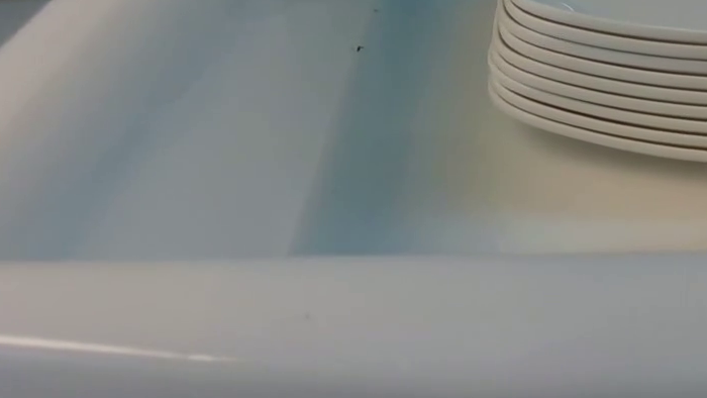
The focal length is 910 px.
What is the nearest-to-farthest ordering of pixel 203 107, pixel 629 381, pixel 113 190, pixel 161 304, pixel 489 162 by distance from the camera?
pixel 629 381 → pixel 161 304 → pixel 113 190 → pixel 203 107 → pixel 489 162

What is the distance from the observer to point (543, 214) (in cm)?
38.5

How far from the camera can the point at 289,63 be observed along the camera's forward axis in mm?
413

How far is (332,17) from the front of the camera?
0.489m

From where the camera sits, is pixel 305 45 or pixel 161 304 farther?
pixel 305 45

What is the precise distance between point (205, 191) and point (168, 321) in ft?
0.520

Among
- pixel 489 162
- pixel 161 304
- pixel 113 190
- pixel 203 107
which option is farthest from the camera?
pixel 489 162

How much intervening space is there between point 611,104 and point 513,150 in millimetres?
67

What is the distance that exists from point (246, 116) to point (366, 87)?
0.150m

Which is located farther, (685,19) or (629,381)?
(685,19)

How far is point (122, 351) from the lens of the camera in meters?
0.155

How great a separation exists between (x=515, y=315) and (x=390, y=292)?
22 mm

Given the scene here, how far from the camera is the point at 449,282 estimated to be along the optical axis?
15.0 cm

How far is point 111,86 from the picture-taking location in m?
0.265

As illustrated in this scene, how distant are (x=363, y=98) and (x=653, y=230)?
0.182 metres

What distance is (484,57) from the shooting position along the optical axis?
1.669 feet

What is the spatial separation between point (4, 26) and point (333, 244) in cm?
35.4

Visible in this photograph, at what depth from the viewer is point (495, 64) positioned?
411mm

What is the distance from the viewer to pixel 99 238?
0.249 m

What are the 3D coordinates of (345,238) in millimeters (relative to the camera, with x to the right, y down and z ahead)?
(-3, 17, 389)

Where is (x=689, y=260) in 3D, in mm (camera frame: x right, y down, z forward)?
(54, 10, 143)

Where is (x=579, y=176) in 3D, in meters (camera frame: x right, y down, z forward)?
(0.102, -0.010, 0.405)
